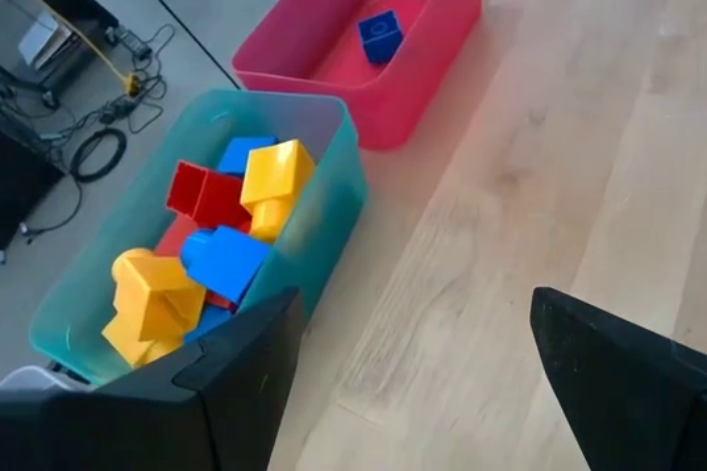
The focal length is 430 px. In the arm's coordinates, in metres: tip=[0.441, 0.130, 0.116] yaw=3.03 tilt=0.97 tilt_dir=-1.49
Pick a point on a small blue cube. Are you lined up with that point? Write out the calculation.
Small blue cube: pixel (379, 29)
Going straight down, the gripper lands at: (467, 411)
Error right in the picture: about -0.034 m
Error up in the picture: about 0.287 m
Picture right, in the arm's axes = (cos(yaw), sin(yaw)) = (cos(3.03), sin(3.03)) = (-0.994, 0.111)
Picture up, in the arm's axes = (-sin(yaw), cos(yaw)) = (-0.111, -0.994)
Move = error right * picture right + error up * picture up = -0.034 * (-0.994, 0.111) + 0.287 * (-0.111, -0.994) = (0.002, -0.289) m
New position = tip + move = (0.441, 0.130) + (0.002, -0.289) = (0.443, -0.159) m
Length of the move = sqrt(0.002^2 + (-0.289)^2) = 0.289 m
Lined up (within 0.02 m)? 0.289 >= 0.02, so no
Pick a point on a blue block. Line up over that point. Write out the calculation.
Blue block: pixel (224, 266)
Going straight down, the gripper lands at: (467, 411)
Error right in the picture: about -0.103 m
Error up in the picture: about 0.058 m
Picture right, in the arm's axes = (cos(yaw), sin(yaw)) = (cos(3.03), sin(3.03)) = (-0.994, 0.111)
Picture up, in the arm's axes = (-sin(yaw), cos(yaw)) = (-0.111, -0.994)
Move = error right * picture right + error up * picture up = -0.103 * (-0.994, 0.111) + 0.058 * (-0.111, -0.994) = (0.096, -0.069) m
New position = tip + move = (0.441, 0.130) + (0.096, -0.069) = (0.537, 0.061) m
Length of the move = sqrt(0.096^2 + (-0.069)^2) = 0.118 m
Lined up before the move (within 0.02 m)? 0.118 >= 0.02, so no
